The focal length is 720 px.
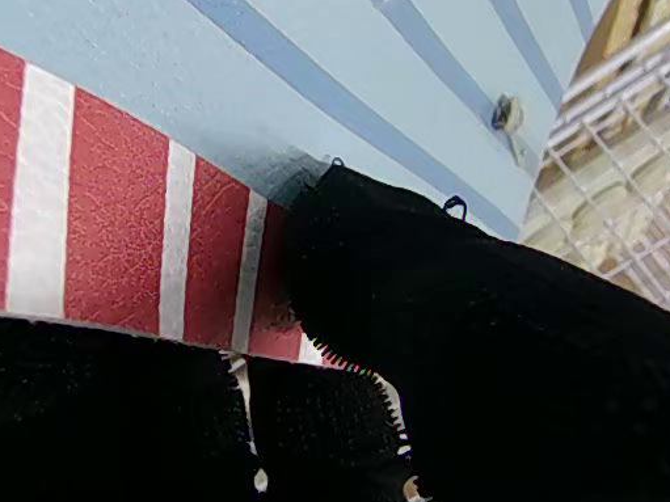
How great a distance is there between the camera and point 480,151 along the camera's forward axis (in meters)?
0.169

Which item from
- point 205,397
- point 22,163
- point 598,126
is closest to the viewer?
point 22,163

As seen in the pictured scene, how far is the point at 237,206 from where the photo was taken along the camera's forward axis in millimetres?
99

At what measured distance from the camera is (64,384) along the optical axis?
81 mm

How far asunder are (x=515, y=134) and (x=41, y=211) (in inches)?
5.29

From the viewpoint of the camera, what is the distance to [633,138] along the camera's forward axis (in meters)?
0.241

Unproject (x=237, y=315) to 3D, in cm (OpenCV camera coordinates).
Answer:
(-1.4, 0.9, 10.0)

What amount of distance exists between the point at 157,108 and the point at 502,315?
0.046 meters

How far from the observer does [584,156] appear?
24.5 centimetres

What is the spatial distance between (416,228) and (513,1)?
8.9 centimetres

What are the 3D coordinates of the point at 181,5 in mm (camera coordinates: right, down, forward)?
(-18, -29, 84)

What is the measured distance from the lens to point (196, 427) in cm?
9.5

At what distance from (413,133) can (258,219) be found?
5.1 cm

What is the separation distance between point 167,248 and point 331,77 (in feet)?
0.142

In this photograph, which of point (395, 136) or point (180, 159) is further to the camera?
point (395, 136)

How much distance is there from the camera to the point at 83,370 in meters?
0.083

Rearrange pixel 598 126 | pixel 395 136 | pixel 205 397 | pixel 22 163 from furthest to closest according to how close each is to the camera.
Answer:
pixel 598 126 > pixel 395 136 > pixel 205 397 > pixel 22 163

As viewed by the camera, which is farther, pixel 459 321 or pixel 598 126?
pixel 598 126

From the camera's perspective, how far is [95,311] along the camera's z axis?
7.9 cm

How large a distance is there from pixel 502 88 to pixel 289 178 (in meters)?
0.079

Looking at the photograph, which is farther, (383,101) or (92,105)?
(383,101)

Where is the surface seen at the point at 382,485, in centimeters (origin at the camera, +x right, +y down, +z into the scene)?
(0.7, 3.4, 10.6)

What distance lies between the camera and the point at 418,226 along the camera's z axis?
87 mm
